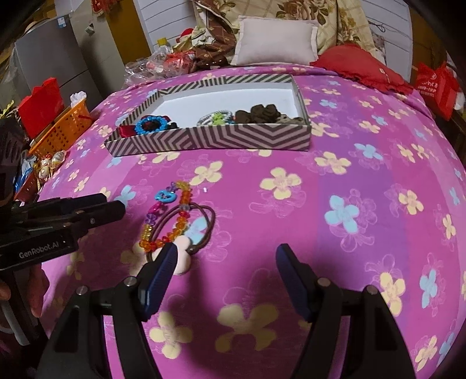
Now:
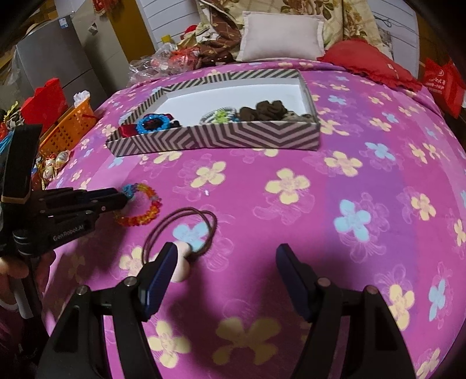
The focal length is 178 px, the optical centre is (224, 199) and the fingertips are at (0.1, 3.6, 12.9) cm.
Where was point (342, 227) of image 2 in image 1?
[332, 220]
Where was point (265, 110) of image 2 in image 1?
[259, 113]
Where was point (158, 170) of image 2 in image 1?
[157, 169]
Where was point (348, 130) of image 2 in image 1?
[338, 132]
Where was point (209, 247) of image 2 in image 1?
[209, 240]
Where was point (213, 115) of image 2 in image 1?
[210, 117]
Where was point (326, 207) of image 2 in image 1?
[316, 202]
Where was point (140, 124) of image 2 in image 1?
[138, 125]
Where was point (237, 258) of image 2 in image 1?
[236, 249]
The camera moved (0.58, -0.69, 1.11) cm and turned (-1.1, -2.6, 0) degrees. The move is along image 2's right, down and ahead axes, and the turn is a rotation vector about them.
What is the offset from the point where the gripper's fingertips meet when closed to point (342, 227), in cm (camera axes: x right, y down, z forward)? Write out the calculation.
Match in image 1: (332, 220)
Lens distortion: too large to triangulate
Depth ≈ 12.2 cm
Right of the camera ≈ 9.7 cm
Down from the camera ≈ 2.3 cm
From the fingertips = (right, down, depth) − fingertips = (9.7, 2.3, 12.2) − (0.1, 3.6, 12.9) = (9.6, -1.3, -0.7) cm
If I closed now, would that point be between the fingertips? no
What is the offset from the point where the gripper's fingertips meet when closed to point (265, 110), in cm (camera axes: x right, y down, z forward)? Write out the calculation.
Match in image 1: (259, 113)
Lens distortion: too large to triangulate
Depth ≈ 17.7 cm
Right of the camera ≈ 4.5 cm
Down from the camera ≈ -9.9 cm
From the fingertips = (right, down, depth) − fingertips = (4.5, -9.9, 17.7) − (0.1, 3.6, 12.9) = (4.4, -13.5, 4.8) cm
If I closed now, would that point be between the fingertips? no
